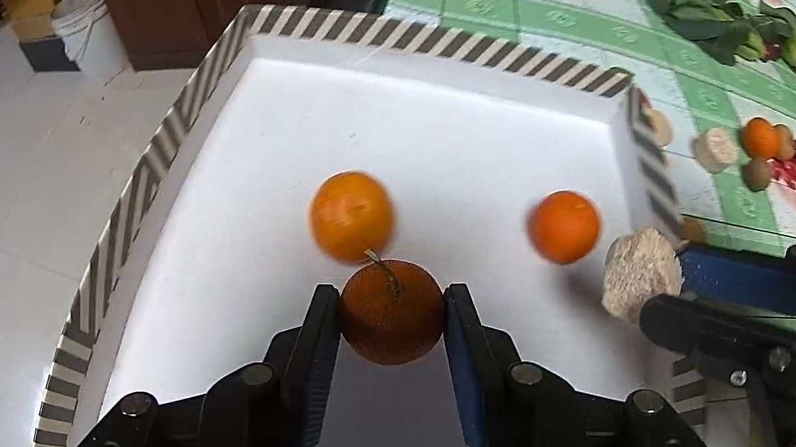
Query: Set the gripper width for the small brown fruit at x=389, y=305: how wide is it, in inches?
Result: about 1 in
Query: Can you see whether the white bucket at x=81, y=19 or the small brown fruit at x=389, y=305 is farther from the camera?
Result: the white bucket
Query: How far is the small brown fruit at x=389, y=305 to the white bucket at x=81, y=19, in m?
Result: about 1.74 m
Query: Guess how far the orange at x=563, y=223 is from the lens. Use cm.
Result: about 15 cm
